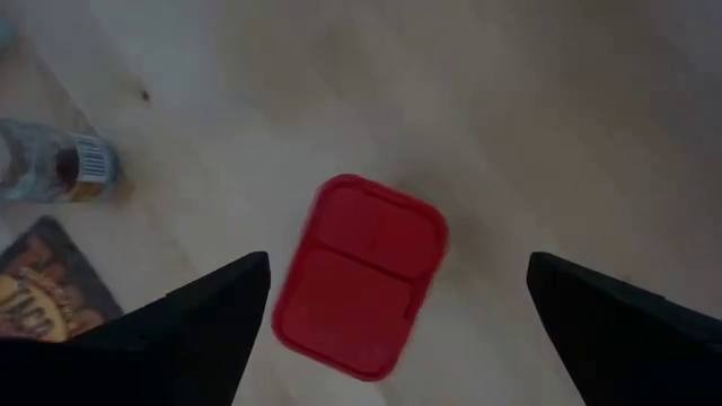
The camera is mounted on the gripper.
the red tin width:
46 millimeters
distance from camera to the red tin:
123 millimeters
